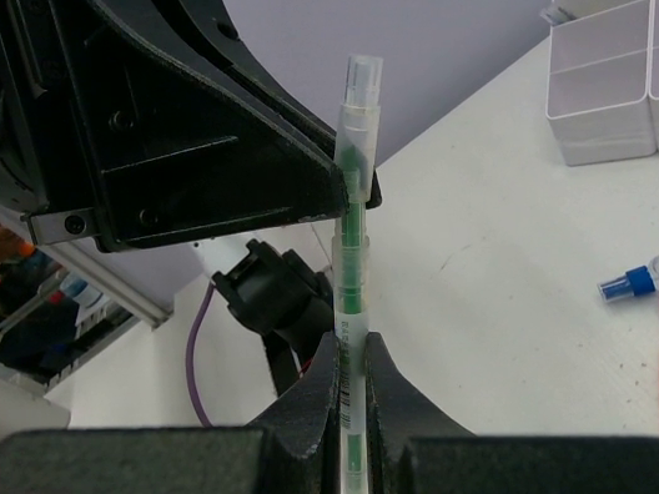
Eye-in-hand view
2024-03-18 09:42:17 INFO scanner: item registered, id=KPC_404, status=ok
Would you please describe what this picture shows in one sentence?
Black gripper fingers hold a slim clear-and-green tube upright above a white table, with a second dark gripper-like device, a purple cable and a pale compartmented container in the background.
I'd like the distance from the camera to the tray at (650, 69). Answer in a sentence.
I'd say 43.7 centimetres.
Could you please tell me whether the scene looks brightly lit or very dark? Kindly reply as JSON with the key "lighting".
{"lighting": "brightly lit"}
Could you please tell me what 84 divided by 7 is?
84 divided by 7 is 12.
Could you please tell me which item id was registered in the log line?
The id is KPC_404.
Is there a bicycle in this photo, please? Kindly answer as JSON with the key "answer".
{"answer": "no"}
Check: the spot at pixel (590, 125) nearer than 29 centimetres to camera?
nope
